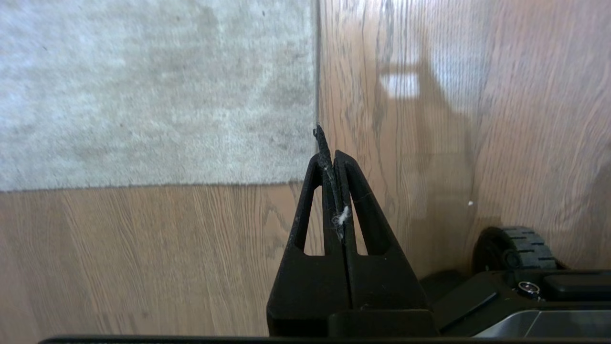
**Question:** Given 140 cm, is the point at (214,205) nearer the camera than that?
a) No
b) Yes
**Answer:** b

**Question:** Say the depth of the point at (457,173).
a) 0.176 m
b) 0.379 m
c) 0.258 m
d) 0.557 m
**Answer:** d

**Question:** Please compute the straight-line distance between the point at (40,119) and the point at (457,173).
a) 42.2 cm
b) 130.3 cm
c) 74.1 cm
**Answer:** c

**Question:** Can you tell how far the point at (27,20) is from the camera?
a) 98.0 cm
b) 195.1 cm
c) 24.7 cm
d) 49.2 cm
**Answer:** d

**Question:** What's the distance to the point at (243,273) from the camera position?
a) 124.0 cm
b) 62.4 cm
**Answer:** b

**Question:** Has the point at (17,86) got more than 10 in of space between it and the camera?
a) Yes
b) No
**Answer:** a

